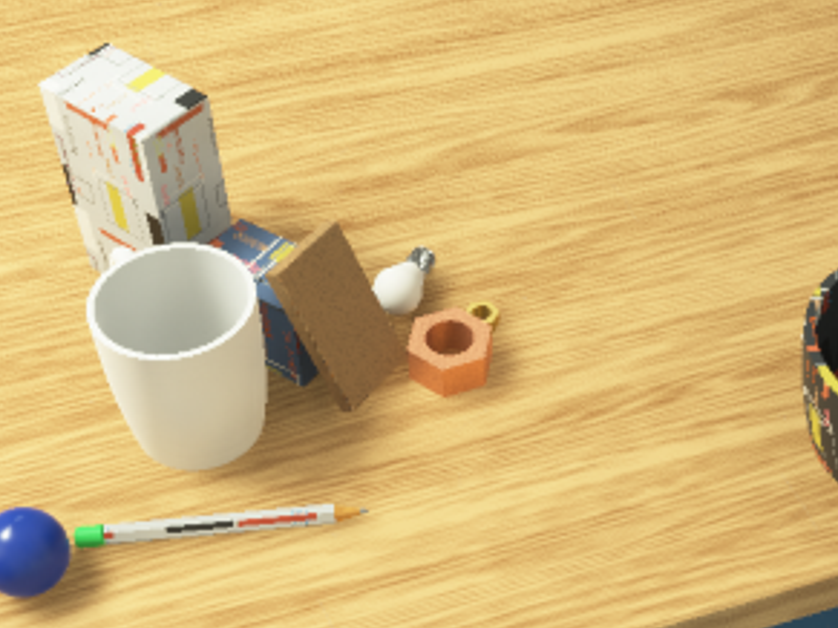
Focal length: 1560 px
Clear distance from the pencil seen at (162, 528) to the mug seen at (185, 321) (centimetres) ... 3.2 centimeters
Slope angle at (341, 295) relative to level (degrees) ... 63 degrees
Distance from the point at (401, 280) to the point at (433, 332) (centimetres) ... 3.4 centimeters
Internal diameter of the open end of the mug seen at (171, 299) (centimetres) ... 6.9 centimeters
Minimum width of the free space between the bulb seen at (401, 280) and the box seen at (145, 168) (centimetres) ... 7.4 centimeters
